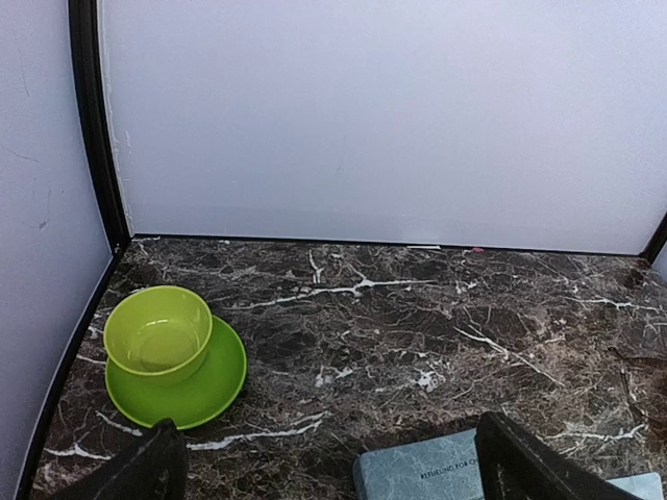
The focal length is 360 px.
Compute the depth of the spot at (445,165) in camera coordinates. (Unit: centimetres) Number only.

51.0

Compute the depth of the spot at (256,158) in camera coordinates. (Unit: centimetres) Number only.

48.7

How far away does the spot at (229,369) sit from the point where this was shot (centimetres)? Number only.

34.0

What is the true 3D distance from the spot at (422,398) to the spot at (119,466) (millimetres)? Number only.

337

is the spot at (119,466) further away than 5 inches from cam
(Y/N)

N

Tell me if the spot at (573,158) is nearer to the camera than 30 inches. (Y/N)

Y

